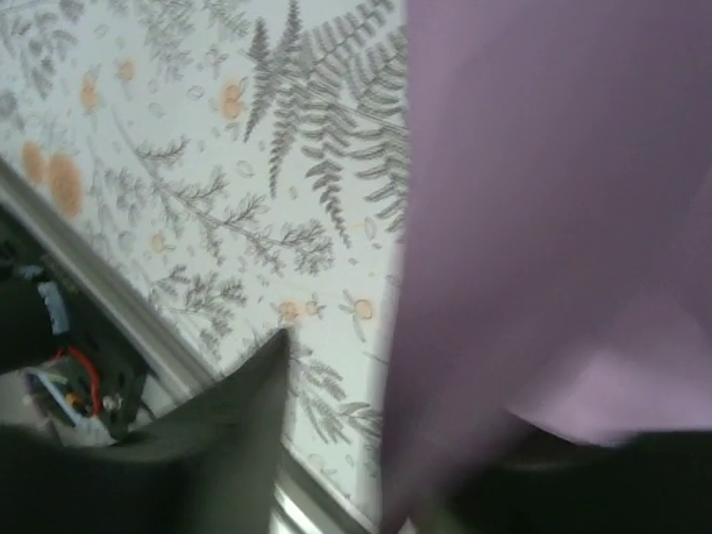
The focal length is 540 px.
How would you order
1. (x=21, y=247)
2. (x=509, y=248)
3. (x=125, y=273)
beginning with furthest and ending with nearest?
(x=21, y=247) > (x=125, y=273) > (x=509, y=248)

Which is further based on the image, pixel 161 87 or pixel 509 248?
pixel 161 87

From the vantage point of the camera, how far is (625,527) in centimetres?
3.5

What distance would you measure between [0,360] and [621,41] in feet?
1.17

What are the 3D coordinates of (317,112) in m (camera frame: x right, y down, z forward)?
(-0.015, -0.060, 0.208)

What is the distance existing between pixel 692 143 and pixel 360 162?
0.11 m

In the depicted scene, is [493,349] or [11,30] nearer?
[493,349]

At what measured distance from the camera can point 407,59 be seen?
18.2 centimetres

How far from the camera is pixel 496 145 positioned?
0.17m

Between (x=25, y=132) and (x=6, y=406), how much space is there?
26.4 cm

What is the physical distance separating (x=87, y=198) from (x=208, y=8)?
0.15m

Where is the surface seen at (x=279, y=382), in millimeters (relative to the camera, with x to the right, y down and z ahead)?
(-17, 26, 119)

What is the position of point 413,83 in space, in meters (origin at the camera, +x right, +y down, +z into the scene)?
(0.019, -0.062, 0.182)

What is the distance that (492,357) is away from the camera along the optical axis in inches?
7.31

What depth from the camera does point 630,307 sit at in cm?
15.4

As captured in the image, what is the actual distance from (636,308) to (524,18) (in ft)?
0.29

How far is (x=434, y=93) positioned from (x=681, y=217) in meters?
0.08

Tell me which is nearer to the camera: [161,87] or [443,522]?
[443,522]

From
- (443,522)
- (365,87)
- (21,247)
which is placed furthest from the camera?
(21,247)

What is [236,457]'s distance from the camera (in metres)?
0.08

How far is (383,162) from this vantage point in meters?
0.20

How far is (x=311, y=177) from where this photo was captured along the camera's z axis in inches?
8.55

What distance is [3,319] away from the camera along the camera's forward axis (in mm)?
321
